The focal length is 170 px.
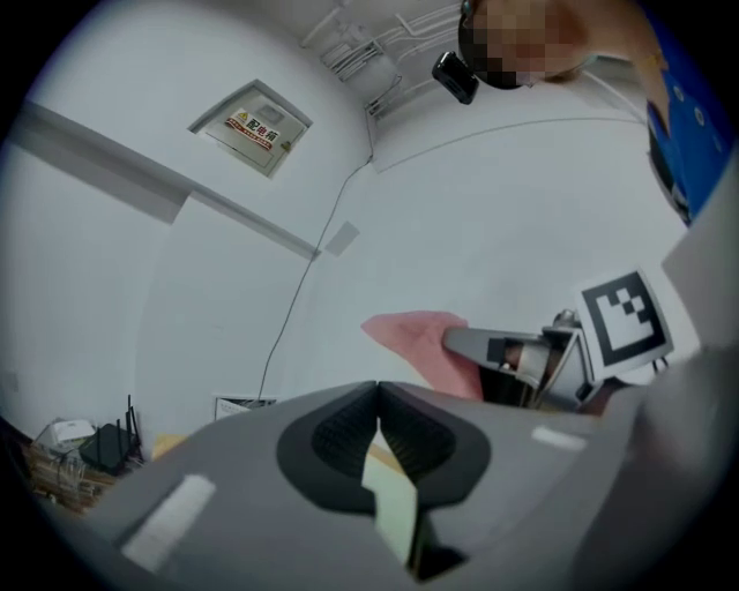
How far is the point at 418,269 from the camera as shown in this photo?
61.9 cm

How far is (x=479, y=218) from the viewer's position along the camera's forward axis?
1.726 feet

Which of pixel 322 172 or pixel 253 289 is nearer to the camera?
pixel 253 289

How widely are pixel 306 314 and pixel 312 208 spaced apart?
0.559m

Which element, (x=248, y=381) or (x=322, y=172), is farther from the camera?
(x=322, y=172)

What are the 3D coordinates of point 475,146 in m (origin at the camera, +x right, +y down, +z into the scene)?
(0.499, -0.730, 0.625)

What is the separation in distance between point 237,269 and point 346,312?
0.516 m

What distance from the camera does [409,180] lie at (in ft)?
2.680

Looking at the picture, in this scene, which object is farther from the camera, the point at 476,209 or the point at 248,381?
the point at 248,381

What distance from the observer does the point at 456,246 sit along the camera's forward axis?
552mm

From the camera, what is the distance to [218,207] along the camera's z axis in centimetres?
54.4

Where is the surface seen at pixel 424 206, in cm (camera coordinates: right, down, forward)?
(22.5, -39.0, 70.0)

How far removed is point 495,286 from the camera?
0.436 meters

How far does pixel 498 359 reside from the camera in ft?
0.391

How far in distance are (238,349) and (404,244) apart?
838mm

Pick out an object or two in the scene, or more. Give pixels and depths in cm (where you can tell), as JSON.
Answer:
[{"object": "black router", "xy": [109, 444]}, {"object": "sign", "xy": [256, 124]}, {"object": "cloth", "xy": [415, 338], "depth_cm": 21.5}]

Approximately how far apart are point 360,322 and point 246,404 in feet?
2.113

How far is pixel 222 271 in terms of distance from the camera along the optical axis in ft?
1.908
